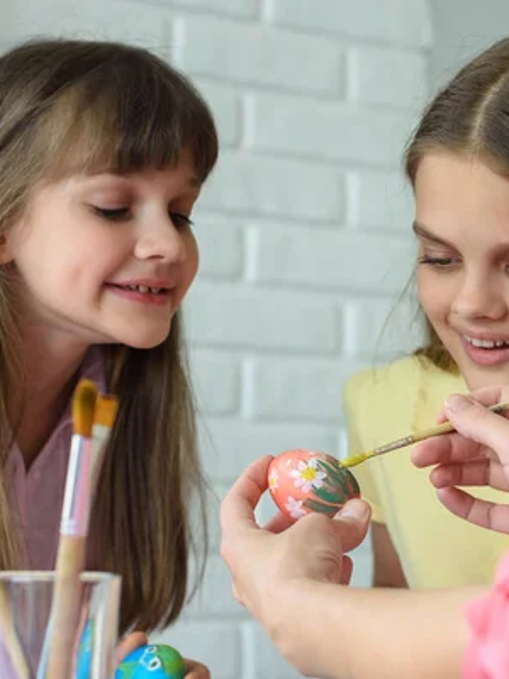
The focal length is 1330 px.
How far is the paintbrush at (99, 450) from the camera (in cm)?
74.6
